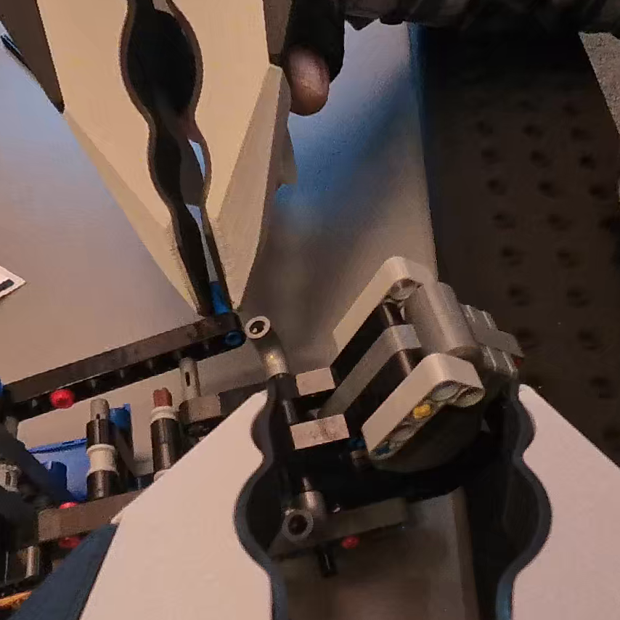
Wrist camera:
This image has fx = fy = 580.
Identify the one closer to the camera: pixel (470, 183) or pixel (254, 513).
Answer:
Pixel (254, 513).
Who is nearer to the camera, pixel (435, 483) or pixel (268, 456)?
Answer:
Pixel (268, 456).
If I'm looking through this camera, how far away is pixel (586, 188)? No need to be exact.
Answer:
0.27 m.
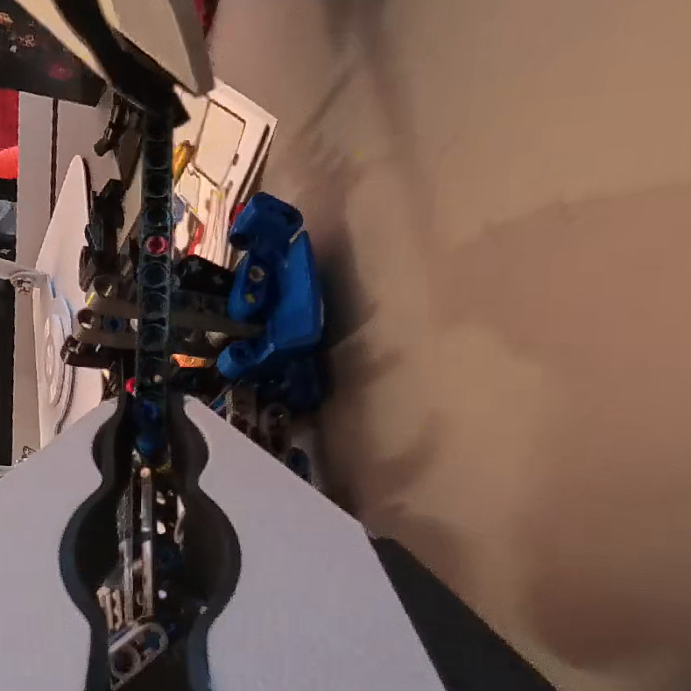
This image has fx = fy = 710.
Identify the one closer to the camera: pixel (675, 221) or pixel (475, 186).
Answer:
Pixel (675, 221).
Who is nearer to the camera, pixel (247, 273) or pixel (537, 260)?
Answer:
Pixel (537, 260).
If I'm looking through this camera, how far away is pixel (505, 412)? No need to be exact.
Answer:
0.15 m.
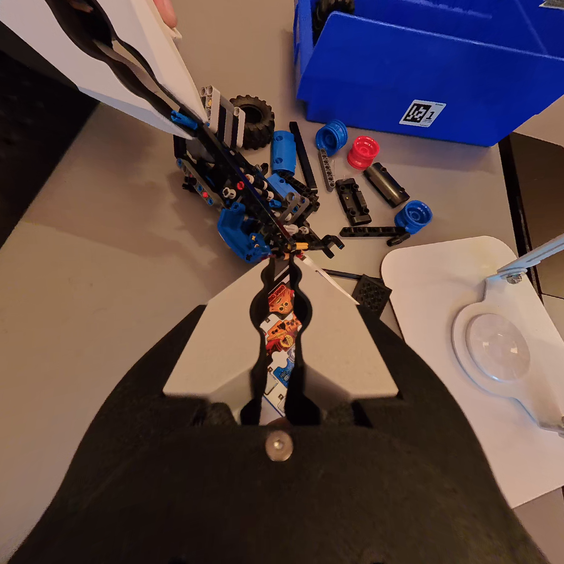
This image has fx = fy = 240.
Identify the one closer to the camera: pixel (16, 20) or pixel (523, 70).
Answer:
Pixel (16, 20).
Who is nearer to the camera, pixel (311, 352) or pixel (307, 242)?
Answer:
Pixel (311, 352).
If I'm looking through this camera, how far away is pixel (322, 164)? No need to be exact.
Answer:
0.27 m.
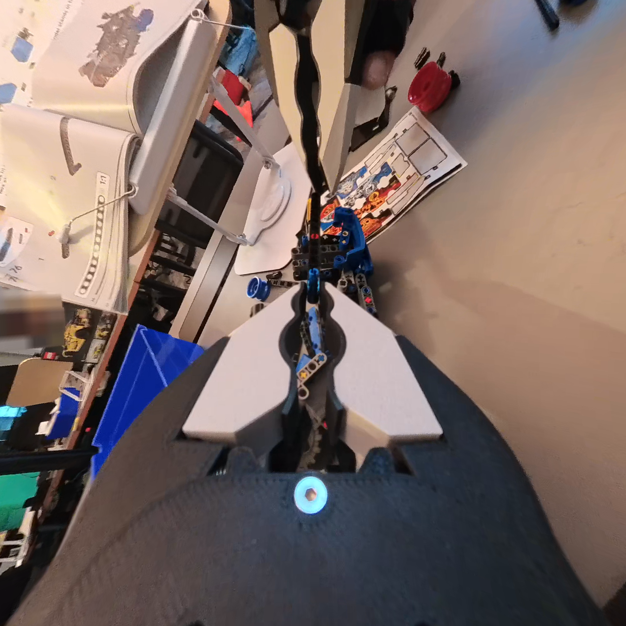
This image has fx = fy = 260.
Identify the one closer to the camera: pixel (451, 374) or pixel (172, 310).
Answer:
Pixel (451, 374).
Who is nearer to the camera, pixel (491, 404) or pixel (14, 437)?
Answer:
Pixel (491, 404).
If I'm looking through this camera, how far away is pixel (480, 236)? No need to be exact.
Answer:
0.19 m.
